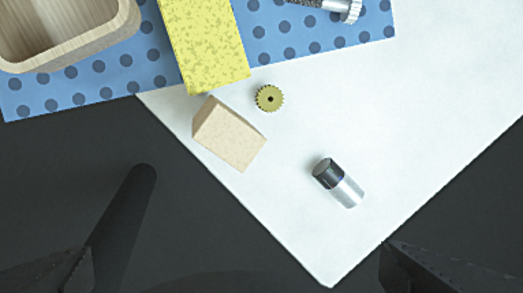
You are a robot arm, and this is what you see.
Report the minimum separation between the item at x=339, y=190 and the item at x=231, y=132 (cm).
8 cm

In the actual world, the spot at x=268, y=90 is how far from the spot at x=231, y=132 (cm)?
11 cm

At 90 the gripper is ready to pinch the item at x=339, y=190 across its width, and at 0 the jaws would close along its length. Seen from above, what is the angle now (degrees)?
45°

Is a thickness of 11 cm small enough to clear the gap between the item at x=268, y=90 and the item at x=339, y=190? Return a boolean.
False

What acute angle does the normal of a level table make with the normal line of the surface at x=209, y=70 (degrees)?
0°

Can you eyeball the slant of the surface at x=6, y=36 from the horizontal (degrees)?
90°

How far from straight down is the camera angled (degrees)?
15°

